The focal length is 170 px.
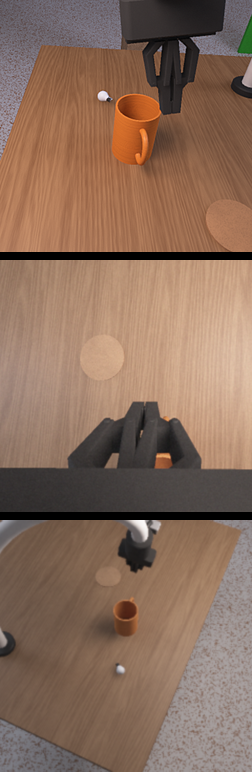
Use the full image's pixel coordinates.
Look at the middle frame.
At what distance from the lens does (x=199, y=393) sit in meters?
0.310

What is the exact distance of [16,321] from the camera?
1.406 feet

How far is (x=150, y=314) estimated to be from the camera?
13.02 inches

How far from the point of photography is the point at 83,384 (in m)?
0.383

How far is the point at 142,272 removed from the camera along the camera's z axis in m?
0.332

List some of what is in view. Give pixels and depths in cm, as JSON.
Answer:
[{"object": "coaster", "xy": [102, 358], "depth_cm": 36.3}]

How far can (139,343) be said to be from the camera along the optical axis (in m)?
0.341

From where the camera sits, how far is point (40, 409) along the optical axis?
0.415 m

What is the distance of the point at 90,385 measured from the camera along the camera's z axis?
37.8 cm
